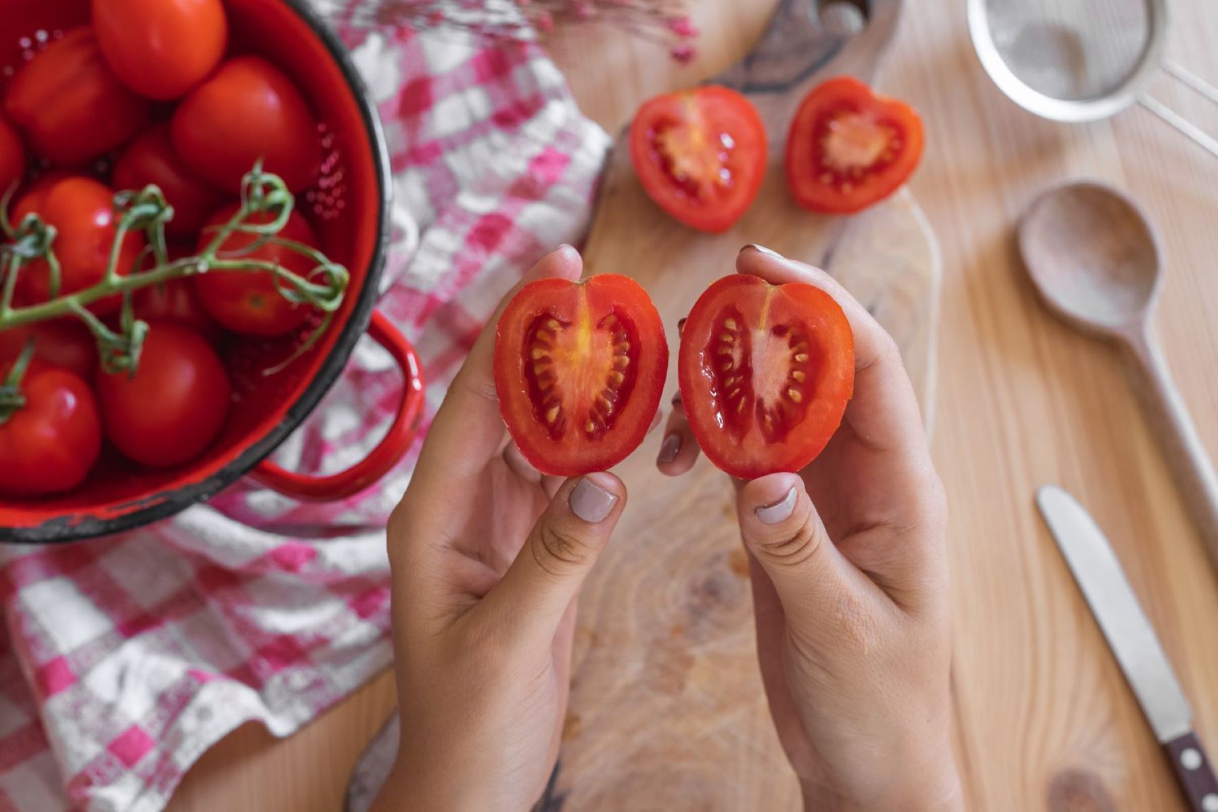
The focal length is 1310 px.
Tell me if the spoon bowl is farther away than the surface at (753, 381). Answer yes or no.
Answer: yes
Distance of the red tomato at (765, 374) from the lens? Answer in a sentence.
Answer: From the look of it, the red tomato at (765, 374) is 35.8 cm from the camera.
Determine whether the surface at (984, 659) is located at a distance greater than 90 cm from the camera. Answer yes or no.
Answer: no
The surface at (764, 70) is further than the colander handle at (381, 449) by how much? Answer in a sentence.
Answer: The surface at (764, 70) sits deeper in the scene than the colander handle at (381, 449), by 7.6 cm.
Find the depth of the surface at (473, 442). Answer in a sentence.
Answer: The distance between the lens and the surface at (473, 442) is 39.6 cm.
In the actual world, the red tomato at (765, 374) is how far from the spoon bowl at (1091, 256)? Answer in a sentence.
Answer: The distance of the red tomato at (765, 374) from the spoon bowl at (1091, 256) is about 21.3 cm.
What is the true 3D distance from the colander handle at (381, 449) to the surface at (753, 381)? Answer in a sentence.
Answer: Between the colander handle at (381, 449) and the surface at (753, 381), the distance is 13.8 cm.
